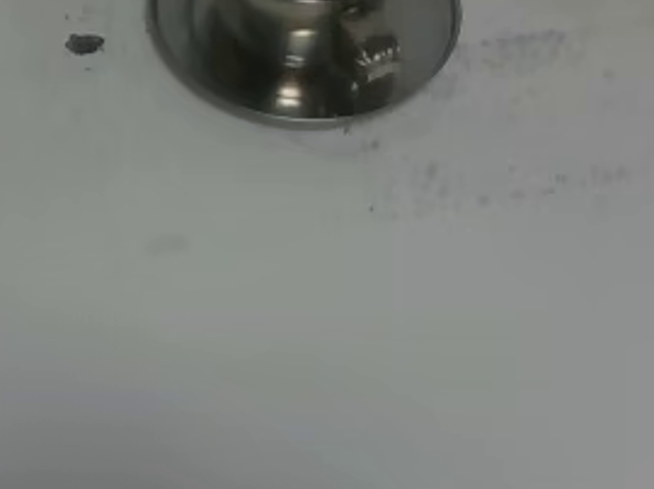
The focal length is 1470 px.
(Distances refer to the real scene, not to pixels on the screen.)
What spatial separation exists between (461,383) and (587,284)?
4.6 cm

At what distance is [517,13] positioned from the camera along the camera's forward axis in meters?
0.444

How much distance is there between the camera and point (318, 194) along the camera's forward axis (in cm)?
40.4

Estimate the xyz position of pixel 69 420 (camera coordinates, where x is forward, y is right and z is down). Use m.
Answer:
(0.361, -0.064, 0.044)

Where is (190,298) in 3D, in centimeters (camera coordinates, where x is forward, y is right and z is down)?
(38.3, -3.6, 1.4)

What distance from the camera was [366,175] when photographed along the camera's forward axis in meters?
0.409

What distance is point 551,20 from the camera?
0.444m

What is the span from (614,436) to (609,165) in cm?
8.2

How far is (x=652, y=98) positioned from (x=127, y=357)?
0.169 metres

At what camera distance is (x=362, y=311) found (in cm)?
38.6

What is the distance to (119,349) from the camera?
0.373 m

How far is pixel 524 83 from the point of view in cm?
43.1

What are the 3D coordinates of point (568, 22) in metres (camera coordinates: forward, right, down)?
(0.444, 0.070, -0.065)

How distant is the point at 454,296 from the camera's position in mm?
391

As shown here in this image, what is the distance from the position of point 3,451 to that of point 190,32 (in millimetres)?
136

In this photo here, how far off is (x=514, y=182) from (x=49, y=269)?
5.09 inches

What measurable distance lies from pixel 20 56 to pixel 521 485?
184 millimetres

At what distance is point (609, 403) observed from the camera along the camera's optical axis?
0.379 metres
